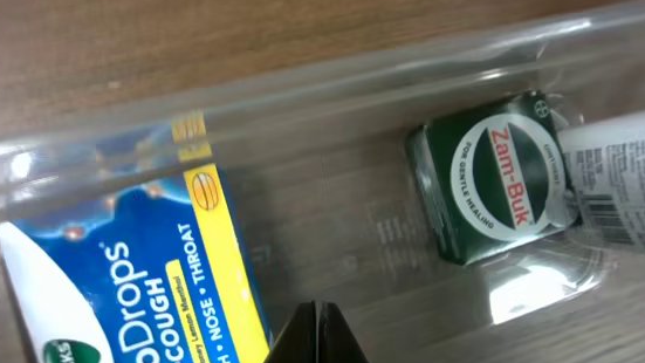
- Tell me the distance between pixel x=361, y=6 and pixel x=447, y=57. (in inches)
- Straight line: 2.0 in.
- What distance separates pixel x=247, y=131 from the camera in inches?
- About 6.9 in.
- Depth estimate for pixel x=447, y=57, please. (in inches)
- Pixel x=447, y=57 sits about 7.6 in away.
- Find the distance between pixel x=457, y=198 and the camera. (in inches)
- I'd say 6.2 in.
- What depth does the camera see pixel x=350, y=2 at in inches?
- About 7.3 in.
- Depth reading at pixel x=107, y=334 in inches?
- Approximately 5.1 in.
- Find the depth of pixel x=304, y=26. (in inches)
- I'd say 7.2 in.
